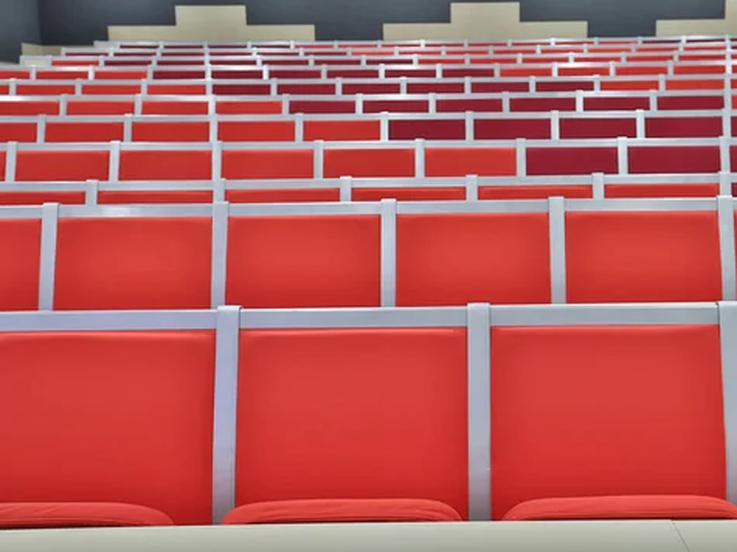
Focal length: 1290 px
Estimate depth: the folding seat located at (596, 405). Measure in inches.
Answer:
109.7 in
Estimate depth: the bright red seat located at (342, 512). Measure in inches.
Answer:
99.2 in
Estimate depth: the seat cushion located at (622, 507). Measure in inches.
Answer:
99.2 in
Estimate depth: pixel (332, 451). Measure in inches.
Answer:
109.2 in
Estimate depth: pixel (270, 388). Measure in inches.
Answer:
109.7 in
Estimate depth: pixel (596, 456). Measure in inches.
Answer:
109.0 in
